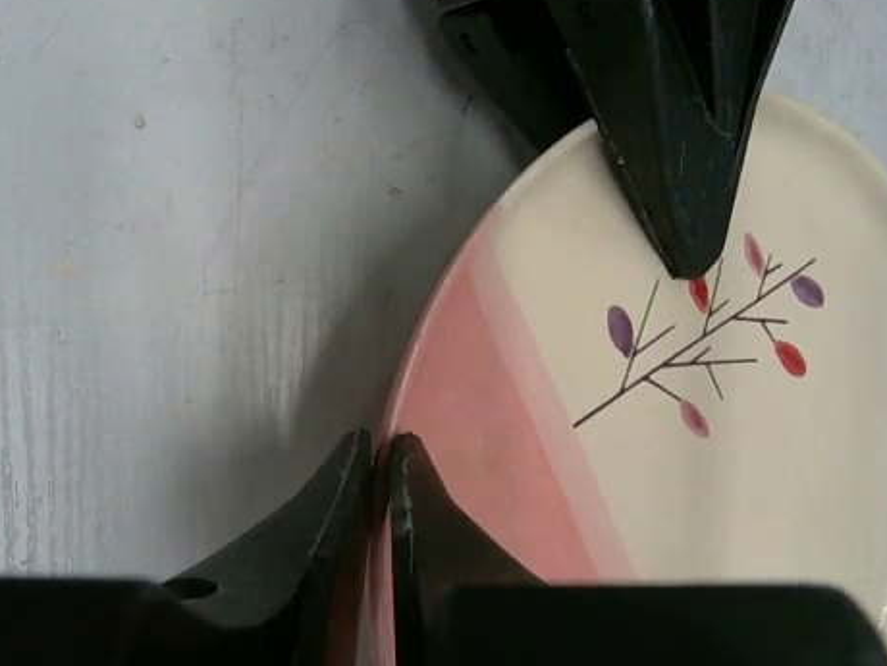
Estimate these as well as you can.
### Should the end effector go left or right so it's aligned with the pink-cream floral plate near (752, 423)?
Right

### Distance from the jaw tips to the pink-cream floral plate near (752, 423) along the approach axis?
1.6in

